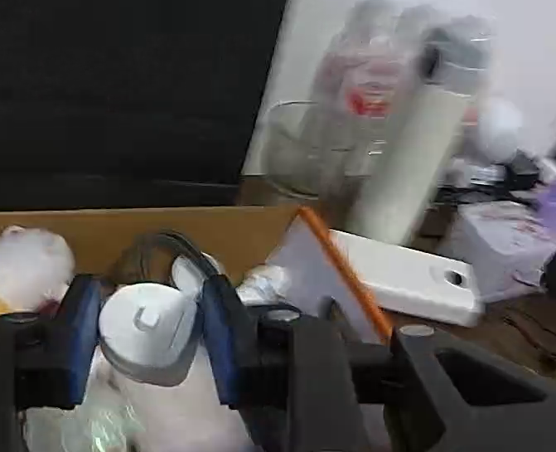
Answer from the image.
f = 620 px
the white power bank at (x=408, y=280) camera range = 0.556 metres
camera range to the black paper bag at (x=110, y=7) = 0.404 metres
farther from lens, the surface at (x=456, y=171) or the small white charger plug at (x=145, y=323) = The surface at (x=456, y=171)
